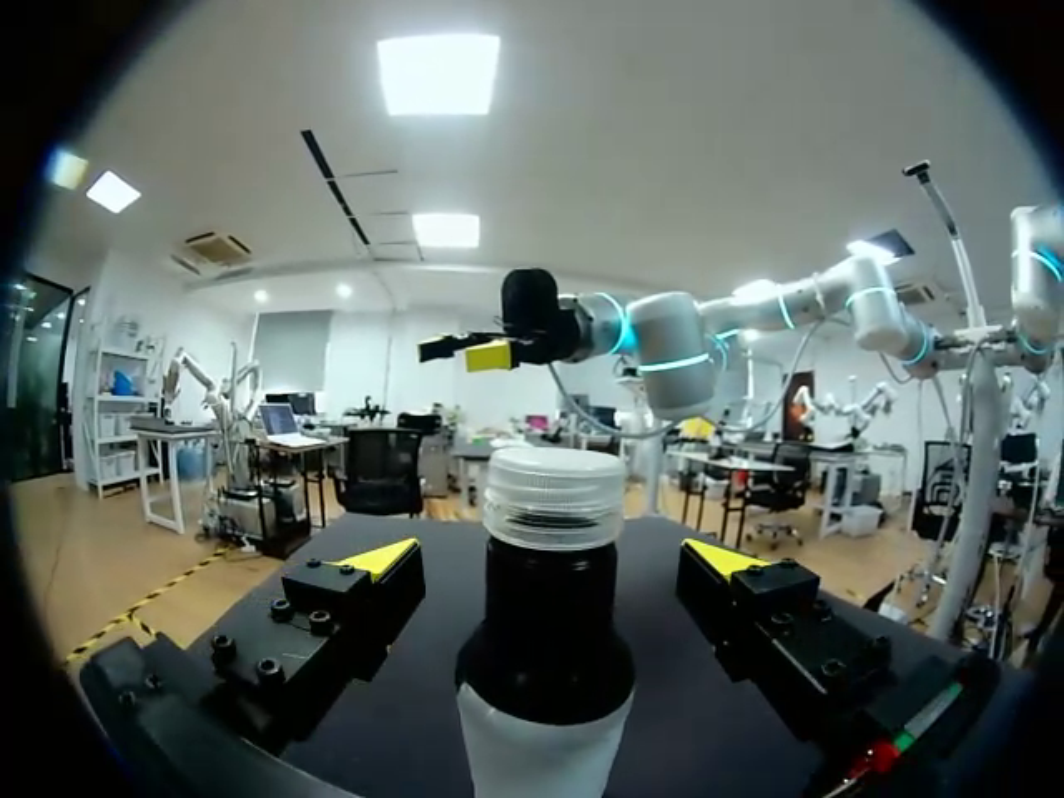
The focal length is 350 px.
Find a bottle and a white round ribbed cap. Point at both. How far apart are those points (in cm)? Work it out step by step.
Bottle: at (544, 677), depth ≈ 7.4 cm
White round ribbed cap: at (552, 499), depth ≈ 7.9 cm
Gap across the image ≈ 5.1 cm
Depth gap = 7.9 - 7.4 = 0.5 cm
Total distance = sqrt(gap across the image^2 + depth gap^2) = sqrt(5.1^2 + 0.5^2) = 5.1 cm
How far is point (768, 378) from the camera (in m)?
4.73
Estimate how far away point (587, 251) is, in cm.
284.6
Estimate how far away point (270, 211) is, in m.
1.70
